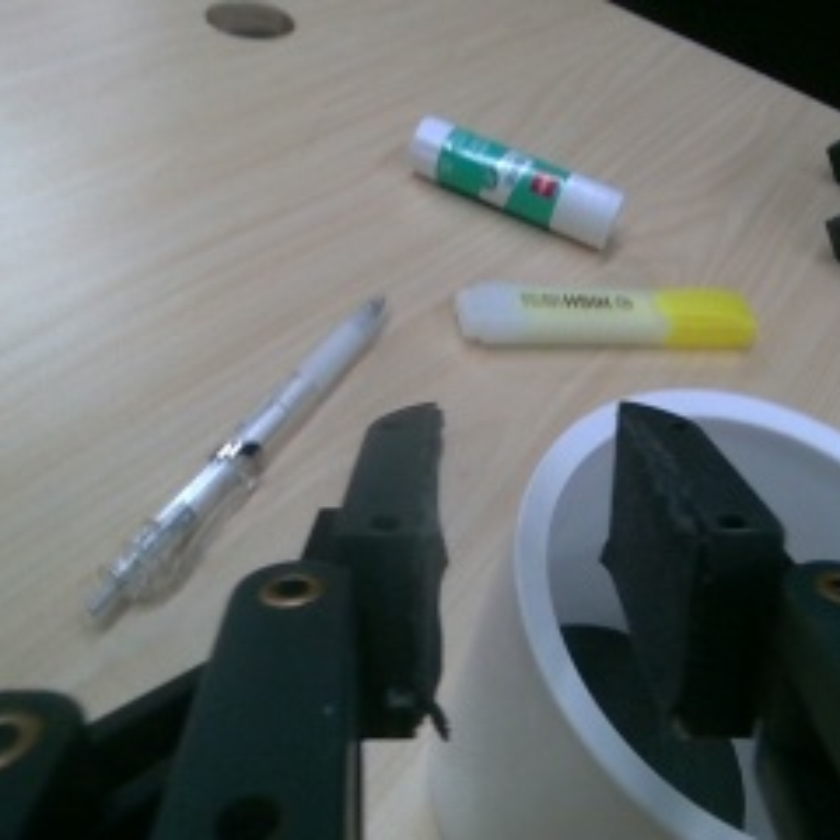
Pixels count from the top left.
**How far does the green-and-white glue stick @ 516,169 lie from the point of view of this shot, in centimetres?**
32.3 centimetres.

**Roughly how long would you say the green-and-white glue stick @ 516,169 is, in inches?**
3.8 inches.

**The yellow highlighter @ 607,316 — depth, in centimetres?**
28.8 centimetres.

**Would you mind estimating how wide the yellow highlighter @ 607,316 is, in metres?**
0.022 metres.

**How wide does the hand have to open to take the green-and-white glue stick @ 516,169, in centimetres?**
2.6 centimetres.

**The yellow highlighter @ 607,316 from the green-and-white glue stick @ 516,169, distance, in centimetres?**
8.2 centimetres.

